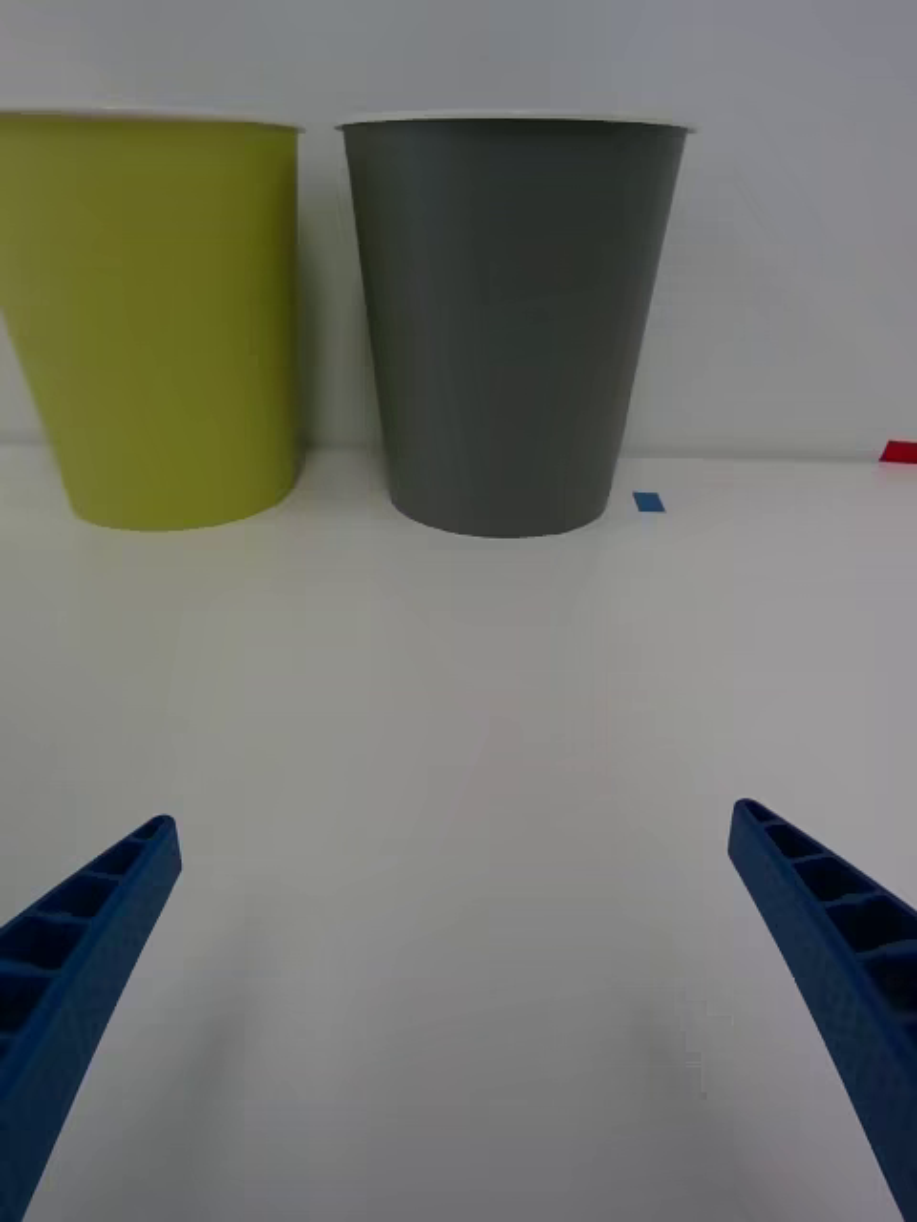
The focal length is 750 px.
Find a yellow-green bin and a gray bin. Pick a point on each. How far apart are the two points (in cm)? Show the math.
Yellow-green bin: pixel (151, 308), depth ≈ 41.1 cm
Gray bin: pixel (507, 308), depth ≈ 40.1 cm
Offset in the image plane ≈ 19.5 cm
Depth offset = 41.1 − 40.1 = 1.0 cm
Total distance = √(offset in the image plane² + depth offset²) = √(19.5² + 1.0²) = 19.5 cm
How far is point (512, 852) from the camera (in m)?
0.257
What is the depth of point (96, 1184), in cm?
17.0
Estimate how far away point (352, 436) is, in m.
0.629
